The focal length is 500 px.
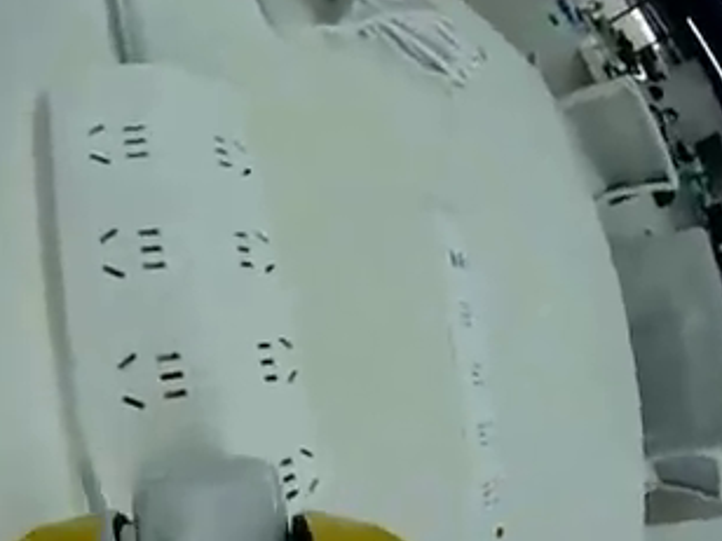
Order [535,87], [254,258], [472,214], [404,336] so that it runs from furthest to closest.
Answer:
[535,87]
[472,214]
[404,336]
[254,258]

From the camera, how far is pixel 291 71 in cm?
31.3

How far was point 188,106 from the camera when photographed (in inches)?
7.79

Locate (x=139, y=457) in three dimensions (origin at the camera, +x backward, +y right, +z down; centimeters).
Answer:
(-14.4, -7.1, 6.3)

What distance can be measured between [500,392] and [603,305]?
0.404m

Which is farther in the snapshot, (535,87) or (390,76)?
(535,87)

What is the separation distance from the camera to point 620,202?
1511 mm

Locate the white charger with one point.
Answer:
(209,500)

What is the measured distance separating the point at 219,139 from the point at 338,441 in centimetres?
15.7

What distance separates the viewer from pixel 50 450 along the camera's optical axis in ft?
0.469

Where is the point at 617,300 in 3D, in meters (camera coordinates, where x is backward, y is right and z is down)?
(-0.774, 0.453, 0.043)

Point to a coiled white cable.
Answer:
(373, 8)

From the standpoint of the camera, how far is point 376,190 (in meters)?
0.330

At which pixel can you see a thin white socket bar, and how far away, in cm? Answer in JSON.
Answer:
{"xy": [472, 378], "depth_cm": 35.0}

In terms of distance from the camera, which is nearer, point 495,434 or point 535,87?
point 495,434

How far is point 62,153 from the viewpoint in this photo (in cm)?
16.2

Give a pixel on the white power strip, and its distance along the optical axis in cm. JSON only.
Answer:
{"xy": [179, 284], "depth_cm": 16.9}

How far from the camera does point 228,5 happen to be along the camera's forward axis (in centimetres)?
29.3

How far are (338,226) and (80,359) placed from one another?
17.3 cm

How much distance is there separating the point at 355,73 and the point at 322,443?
0.886 ft

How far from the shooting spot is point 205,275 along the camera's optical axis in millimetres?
177
